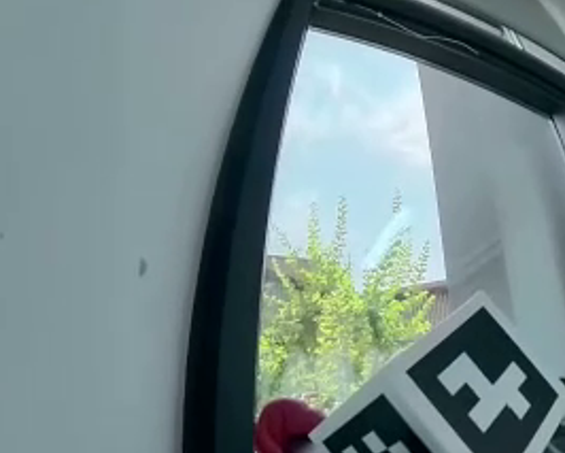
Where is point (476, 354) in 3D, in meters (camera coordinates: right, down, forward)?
(0.068, 0.045, 0.093)

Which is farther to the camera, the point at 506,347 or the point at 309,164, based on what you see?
the point at 309,164

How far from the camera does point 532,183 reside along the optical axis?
550 millimetres

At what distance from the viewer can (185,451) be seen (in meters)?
0.187

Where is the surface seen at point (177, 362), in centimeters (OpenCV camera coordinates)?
(-7.0, 8.2, 19.9)

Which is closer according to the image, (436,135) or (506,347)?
(506,347)

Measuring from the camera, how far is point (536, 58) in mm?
554

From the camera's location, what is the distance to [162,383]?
17.4 cm

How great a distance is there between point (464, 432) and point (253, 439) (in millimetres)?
188

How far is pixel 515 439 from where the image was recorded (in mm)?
72

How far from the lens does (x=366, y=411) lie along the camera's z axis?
0.313 ft

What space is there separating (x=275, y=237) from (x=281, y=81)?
7.64 inches

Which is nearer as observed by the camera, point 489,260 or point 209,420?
point 209,420

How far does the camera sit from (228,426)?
220 millimetres

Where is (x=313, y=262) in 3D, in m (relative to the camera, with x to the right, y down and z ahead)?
(0.038, 0.045, 0.412)

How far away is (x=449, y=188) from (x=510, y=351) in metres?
0.472

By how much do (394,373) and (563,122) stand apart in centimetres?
89.5

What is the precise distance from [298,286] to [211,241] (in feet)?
0.509

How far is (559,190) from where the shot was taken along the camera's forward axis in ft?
1.821

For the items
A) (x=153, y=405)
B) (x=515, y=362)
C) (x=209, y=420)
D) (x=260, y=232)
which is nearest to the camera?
(x=515, y=362)

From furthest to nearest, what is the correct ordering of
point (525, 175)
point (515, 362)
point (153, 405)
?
point (525, 175) > point (153, 405) > point (515, 362)

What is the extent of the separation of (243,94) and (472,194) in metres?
0.416

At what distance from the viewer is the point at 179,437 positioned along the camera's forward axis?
18.3 cm
